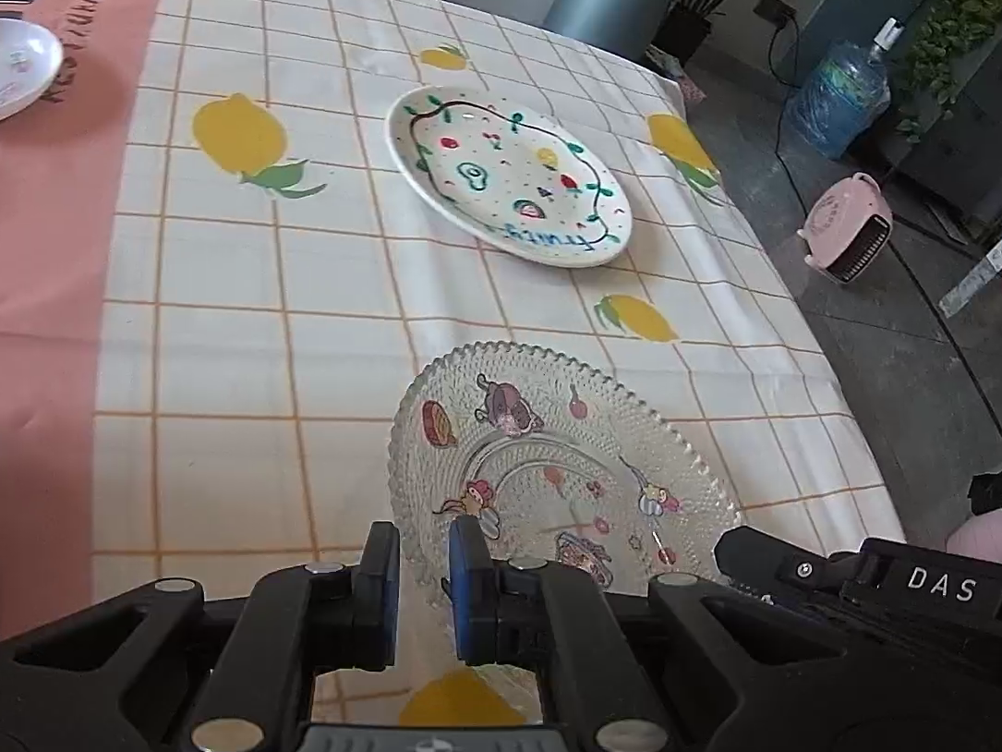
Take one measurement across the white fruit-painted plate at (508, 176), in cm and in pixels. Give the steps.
Actual span: about 14.2 cm
Edge pixels: (388, 113), (629, 238)
Span in the image = sqrt((629 - 388)^2 + (238 - 113)^2) = 271 px
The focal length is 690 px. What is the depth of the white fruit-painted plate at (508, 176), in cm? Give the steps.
Distance = focal length * actual span / span in the image = 690 * 14.2 / 271 = 36.2 cm
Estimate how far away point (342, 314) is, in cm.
26.6
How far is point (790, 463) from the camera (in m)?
0.32
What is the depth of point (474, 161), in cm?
35.3
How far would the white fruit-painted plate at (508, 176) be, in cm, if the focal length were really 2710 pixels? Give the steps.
Distance = focal length * actual span / span in the image = 2710 * 14.2 / 271 = 142.0 cm
